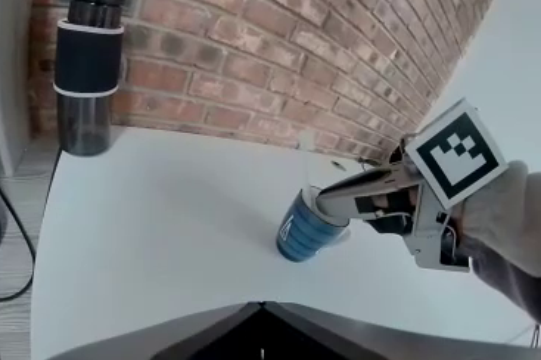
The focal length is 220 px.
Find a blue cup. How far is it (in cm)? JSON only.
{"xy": [307, 233], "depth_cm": 27.4}
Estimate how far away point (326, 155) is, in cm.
76.3
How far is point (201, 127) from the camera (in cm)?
48.7
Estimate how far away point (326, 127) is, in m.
0.68
